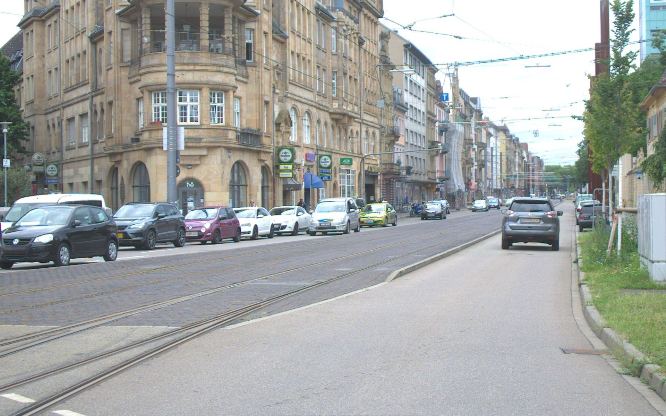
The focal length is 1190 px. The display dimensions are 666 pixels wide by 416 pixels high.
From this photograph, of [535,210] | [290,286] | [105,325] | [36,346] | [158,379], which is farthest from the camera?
[535,210]

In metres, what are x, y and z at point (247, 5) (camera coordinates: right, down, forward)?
(-4.54, -10.80, 64.95)

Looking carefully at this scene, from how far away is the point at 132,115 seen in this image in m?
67.9

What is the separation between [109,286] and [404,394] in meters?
12.1

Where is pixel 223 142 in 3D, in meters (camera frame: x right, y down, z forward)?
(-5.56, -3.16, 61.78)

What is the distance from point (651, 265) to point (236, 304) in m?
7.91

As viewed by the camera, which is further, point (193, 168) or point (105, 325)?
point (193, 168)

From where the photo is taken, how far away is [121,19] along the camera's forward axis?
226 ft

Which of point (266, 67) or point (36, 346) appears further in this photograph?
point (266, 67)

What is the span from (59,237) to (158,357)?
640 inches

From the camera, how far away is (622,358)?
11320 mm

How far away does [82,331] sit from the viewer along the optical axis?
1367 cm

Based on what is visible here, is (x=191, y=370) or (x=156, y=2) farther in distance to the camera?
(x=156, y=2)

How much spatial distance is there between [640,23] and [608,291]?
28.8ft

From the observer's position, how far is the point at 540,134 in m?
78.0

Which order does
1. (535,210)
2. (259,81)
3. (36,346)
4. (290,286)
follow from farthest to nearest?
(259,81) > (535,210) > (290,286) > (36,346)

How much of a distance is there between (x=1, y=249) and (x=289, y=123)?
2016 inches

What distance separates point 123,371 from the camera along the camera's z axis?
34.0 feet

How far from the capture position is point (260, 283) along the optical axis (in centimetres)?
2111

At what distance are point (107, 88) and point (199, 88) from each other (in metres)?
15.1

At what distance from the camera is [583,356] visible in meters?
11.8

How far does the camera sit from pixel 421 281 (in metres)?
22.3

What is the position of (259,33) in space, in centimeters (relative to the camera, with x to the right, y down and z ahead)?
(-409, -978, 6867)
